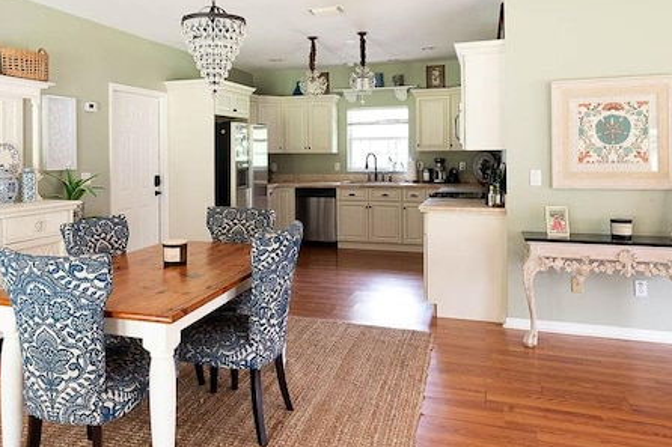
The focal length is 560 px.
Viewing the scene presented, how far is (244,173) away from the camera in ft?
22.0

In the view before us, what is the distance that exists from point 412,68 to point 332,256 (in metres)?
2.89

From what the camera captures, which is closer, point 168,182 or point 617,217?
point 617,217

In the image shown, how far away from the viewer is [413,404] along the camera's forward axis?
10.1 ft

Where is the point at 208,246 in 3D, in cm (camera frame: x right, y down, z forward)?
(-79, 14, 340)

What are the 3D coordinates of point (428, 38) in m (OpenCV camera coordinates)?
(1.00, -2.03, 6.12)

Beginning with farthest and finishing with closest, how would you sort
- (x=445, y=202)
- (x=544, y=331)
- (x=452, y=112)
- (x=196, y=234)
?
1. (x=452, y=112)
2. (x=196, y=234)
3. (x=445, y=202)
4. (x=544, y=331)

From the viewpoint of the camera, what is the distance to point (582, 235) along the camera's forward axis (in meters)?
4.08

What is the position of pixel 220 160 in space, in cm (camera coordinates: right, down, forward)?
(-134, -73, 636)

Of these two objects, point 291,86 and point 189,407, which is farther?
point 291,86

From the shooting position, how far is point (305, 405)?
9.86 feet

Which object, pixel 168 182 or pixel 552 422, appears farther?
pixel 168 182

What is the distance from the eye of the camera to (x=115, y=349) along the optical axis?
2441 mm

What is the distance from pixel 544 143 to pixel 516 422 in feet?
7.07

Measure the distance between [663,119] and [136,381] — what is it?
3.73 meters

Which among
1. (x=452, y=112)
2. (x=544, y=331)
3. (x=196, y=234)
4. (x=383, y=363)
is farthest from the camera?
(x=452, y=112)

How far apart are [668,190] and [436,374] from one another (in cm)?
208

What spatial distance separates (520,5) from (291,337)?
2945mm

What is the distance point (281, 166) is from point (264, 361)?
20.6 feet

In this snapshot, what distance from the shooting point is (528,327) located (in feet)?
14.4

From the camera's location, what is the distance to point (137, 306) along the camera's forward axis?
2.07 m

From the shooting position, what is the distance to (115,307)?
80.6 inches

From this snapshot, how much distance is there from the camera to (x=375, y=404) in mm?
3058
